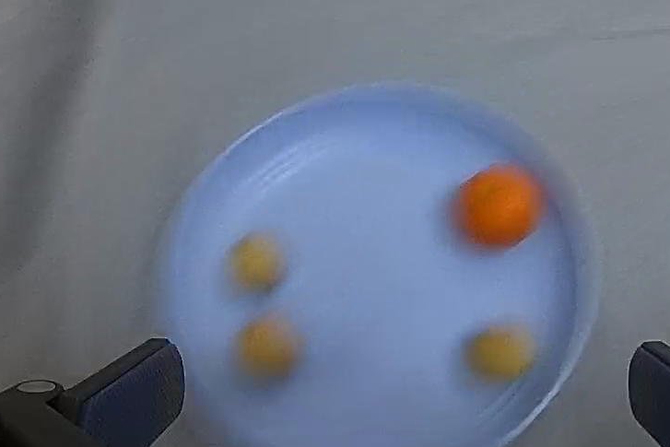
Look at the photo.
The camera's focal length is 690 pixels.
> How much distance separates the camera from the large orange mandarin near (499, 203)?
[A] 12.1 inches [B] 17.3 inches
A
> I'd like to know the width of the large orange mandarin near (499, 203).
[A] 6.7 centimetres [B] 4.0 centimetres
B
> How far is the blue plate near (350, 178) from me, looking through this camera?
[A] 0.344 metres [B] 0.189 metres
A
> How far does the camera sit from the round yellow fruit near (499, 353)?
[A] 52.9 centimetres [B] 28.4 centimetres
B
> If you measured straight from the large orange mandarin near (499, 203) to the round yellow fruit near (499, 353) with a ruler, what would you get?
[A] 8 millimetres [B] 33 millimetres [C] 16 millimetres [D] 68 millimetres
D
